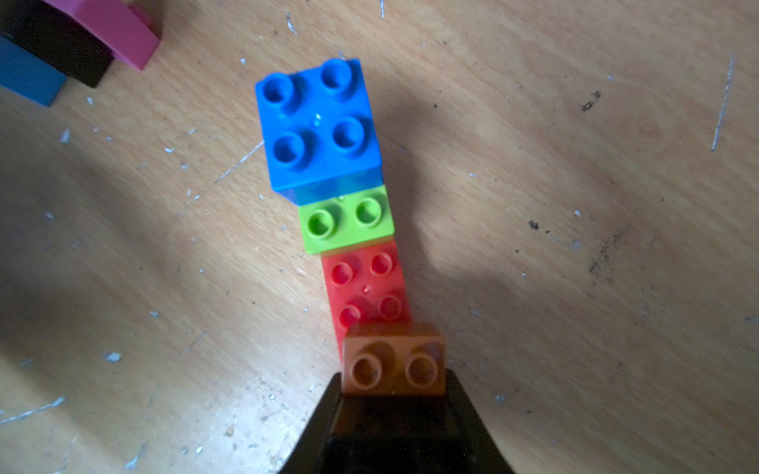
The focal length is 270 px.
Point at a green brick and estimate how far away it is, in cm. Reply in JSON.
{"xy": [349, 219], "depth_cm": 9.0}
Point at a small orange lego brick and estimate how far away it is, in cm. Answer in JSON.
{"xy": [393, 354], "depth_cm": 7.6}
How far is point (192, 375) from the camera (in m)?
0.123
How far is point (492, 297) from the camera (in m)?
0.126
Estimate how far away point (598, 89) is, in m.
0.139
